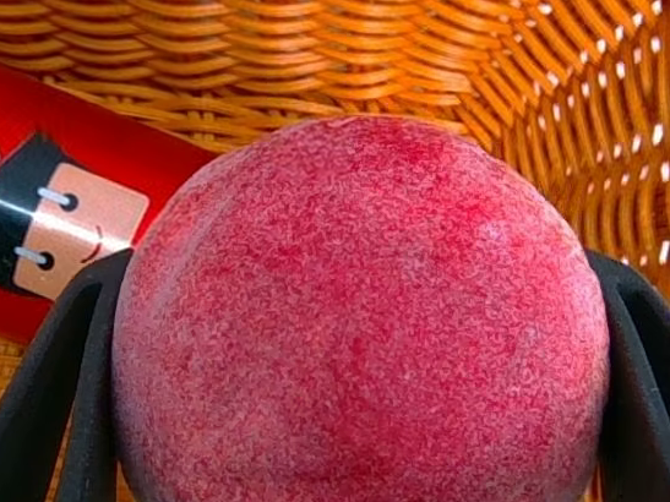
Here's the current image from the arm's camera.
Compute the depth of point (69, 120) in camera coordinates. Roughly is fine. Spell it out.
Six inches.
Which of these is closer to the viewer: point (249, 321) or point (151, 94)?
Point (249, 321).
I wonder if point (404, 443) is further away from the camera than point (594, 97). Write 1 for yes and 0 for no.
0
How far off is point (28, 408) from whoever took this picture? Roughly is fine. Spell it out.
Four inches.
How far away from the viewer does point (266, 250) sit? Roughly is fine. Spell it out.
Four inches.
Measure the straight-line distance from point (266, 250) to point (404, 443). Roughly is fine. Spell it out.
One inch.
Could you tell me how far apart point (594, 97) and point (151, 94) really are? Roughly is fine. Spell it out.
Four inches.
